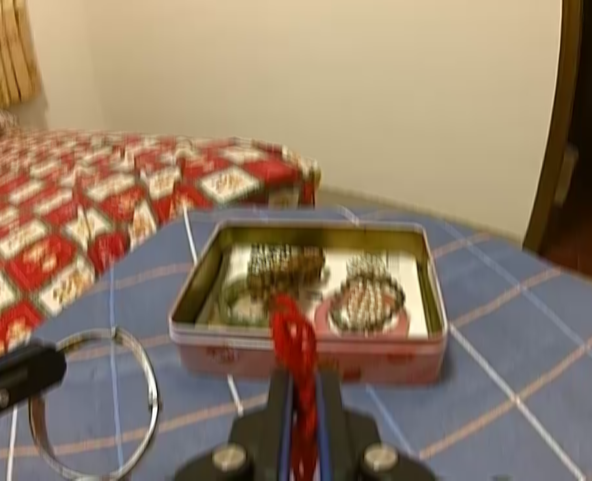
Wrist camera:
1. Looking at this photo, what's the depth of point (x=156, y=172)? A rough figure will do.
64 cm.
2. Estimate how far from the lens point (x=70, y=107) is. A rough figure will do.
208 cm.
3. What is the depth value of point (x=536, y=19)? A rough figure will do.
96 cm.
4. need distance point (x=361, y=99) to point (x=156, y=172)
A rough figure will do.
102 cm.
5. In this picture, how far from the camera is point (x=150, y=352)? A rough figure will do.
31 cm.
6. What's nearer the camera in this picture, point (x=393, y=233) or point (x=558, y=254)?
Point (x=393, y=233).
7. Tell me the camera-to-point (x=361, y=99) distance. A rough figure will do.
143 cm.
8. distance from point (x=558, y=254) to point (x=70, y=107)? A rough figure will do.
272 cm.
